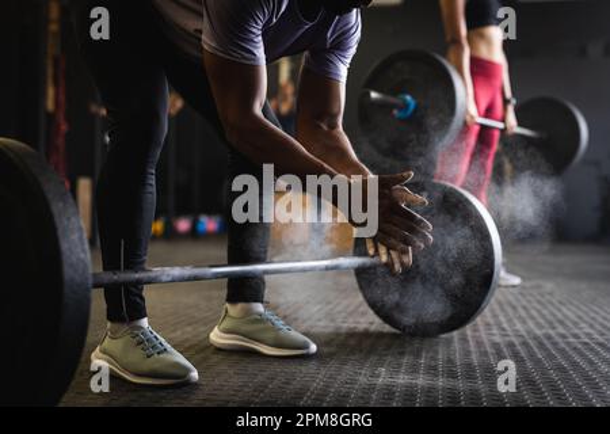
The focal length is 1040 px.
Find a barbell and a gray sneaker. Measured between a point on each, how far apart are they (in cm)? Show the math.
Barbell: pixel (445, 118), depth ~ 409.5 cm
Gray sneaker: pixel (260, 335), depth ~ 287.8 cm
Gap across the image ~ 98.0 cm
Depth gap = 409.5 - 287.8 = 121.7 cm
Straight-line distance = sqrt(gap across the image**2 + depth gap**2) = sqrt(98.0**2 + 121.7**2) = 156.3 cm
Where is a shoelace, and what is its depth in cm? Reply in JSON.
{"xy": [149, 342], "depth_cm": 260.8}
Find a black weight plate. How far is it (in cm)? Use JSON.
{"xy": [439, 269], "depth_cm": 307.1}
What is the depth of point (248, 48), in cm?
240.6
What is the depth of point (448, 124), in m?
4.070
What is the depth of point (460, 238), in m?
3.072
